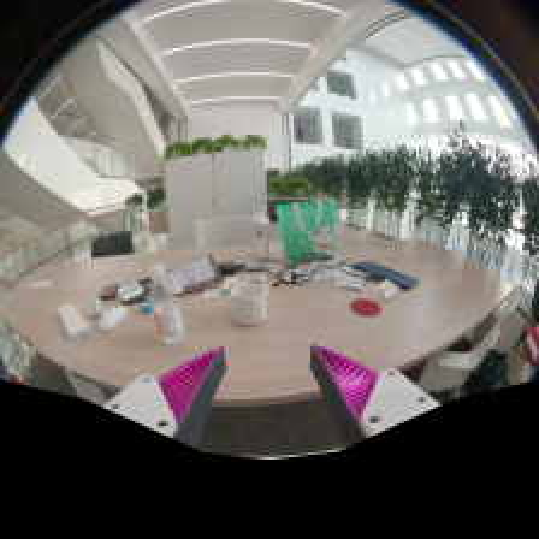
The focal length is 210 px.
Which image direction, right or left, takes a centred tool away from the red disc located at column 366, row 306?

Left.

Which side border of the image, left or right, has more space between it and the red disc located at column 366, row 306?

Left.

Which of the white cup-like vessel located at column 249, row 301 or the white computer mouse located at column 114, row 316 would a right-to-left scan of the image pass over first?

The white cup-like vessel.

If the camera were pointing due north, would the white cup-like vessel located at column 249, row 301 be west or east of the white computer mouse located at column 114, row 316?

East.

